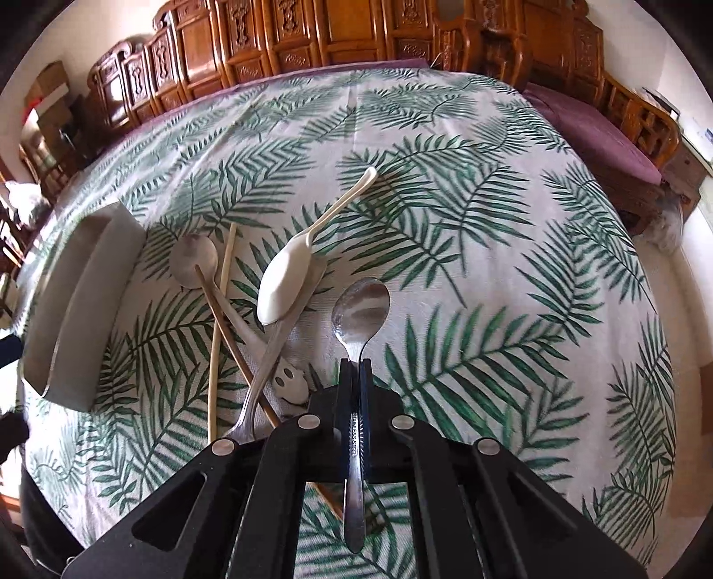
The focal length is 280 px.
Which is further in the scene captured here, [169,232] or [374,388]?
[169,232]

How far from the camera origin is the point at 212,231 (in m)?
0.214

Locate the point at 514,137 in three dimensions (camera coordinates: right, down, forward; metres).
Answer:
(0.195, -0.200, 0.251)

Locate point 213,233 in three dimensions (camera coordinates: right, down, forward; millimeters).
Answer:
(-123, -59, 212)

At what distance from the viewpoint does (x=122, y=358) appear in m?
0.164

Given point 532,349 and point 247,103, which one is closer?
point 532,349

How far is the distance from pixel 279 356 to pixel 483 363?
0.117 m

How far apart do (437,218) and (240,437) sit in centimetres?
19.8

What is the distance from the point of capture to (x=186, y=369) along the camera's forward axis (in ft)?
0.512

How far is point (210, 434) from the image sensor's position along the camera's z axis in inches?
5.22

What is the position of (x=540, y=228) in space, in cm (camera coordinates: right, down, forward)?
(15.1, -5.9, 18.2)

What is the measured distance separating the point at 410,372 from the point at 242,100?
0.560 meters

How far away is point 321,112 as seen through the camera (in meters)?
0.307

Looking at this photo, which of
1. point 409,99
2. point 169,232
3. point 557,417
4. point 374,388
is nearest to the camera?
point 374,388

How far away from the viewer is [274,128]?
29.9 cm

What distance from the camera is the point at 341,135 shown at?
26.6cm

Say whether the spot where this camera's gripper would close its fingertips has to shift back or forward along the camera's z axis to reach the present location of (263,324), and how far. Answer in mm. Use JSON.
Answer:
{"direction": "forward", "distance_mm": 35}

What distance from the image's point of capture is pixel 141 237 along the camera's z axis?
219mm

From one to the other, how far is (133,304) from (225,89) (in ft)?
4.036

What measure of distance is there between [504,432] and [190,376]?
19.4cm

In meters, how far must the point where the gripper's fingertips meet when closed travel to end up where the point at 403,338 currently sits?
0.039

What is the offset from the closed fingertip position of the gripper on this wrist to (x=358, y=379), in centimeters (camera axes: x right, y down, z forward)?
(0.0, -0.5, -2.2)

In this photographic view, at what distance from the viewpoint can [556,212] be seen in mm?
189

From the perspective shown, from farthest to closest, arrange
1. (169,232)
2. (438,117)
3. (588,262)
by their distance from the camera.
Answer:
(438,117) → (169,232) → (588,262)

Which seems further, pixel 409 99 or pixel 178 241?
pixel 409 99

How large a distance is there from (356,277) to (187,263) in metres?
0.140

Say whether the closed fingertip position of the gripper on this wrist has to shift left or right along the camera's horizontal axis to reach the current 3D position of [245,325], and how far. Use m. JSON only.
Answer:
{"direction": "left", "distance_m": 0.071}
